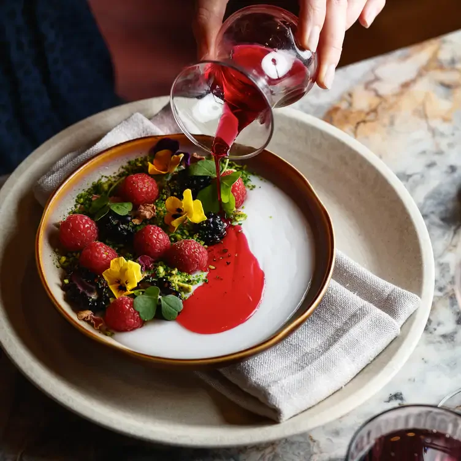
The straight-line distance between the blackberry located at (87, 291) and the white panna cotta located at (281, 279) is eleven centimetres.
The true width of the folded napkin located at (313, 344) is ten centimetres.
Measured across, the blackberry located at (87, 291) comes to two centimetres.
